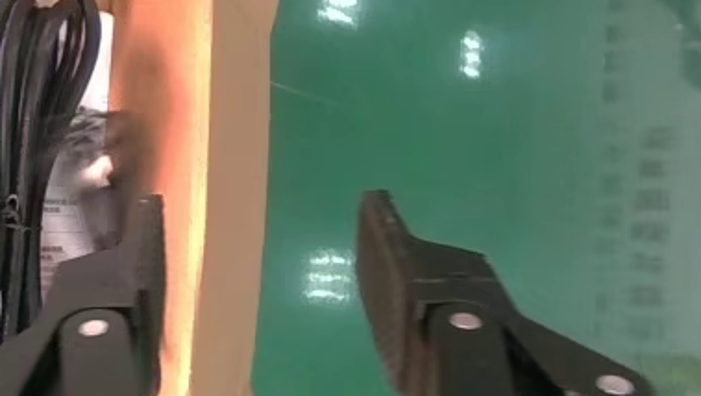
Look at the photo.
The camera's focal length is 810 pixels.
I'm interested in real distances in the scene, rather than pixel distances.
Question: From the spot at pixel (x=405, y=4), how far is the spot at pixel (x=548, y=285)?
Answer: about 1.04 m

Question: What is the distance between the camera and the spot at pixel (x=405, y=4)?
Answer: about 1.93 m

Question: Tell me how far it is between the spot at pixel (x=426, y=191) and the spot at pixel (x=644, y=337).
Answer: about 1.50 m

Question: When you look at this picture and think about how far things are from the camera, which would you say is nearer, the spot at pixel (x=644, y=319) or the spot at pixel (x=78, y=341)?
Answer: the spot at pixel (x=78, y=341)

Question: At what distance from the camera does the spot at pixel (x=465, y=141) appear?
Answer: about 2.14 m

